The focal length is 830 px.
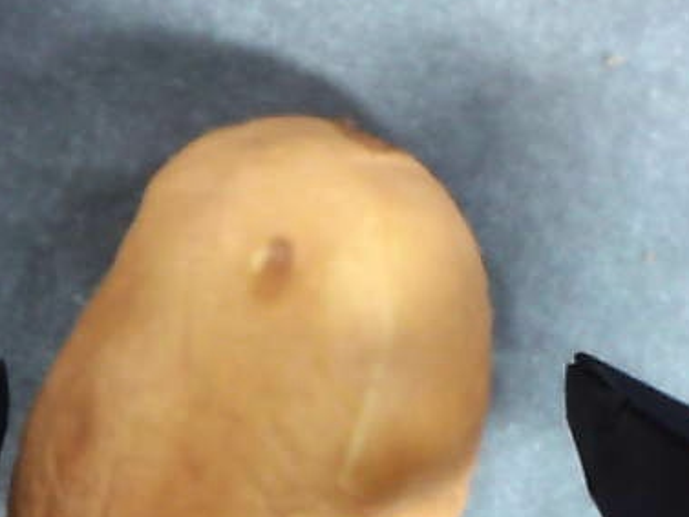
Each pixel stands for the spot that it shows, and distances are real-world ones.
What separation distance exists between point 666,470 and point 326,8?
0.272ft

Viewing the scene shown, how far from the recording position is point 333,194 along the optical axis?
0.104 m

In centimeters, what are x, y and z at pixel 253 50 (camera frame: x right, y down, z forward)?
(-1.5, -3.4, 13.3)

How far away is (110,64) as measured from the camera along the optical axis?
133 millimetres

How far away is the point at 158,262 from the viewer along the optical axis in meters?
0.103

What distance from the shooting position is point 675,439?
10.7cm

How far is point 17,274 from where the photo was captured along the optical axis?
0.468 ft

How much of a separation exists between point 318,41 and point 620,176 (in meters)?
0.055

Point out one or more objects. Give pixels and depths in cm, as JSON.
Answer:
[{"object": "potato", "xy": [265, 384], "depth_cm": 9.6}]

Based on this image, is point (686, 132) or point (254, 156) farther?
point (686, 132)

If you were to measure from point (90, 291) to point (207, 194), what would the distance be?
1.93 inches

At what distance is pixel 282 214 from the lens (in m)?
0.102

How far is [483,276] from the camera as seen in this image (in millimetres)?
119

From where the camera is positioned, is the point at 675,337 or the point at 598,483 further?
the point at 675,337

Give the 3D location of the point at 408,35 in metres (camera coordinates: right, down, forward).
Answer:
(0.010, -0.036, 0.134)

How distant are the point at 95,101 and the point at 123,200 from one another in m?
0.017

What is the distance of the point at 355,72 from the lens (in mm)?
135

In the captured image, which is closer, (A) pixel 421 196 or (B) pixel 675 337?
(A) pixel 421 196
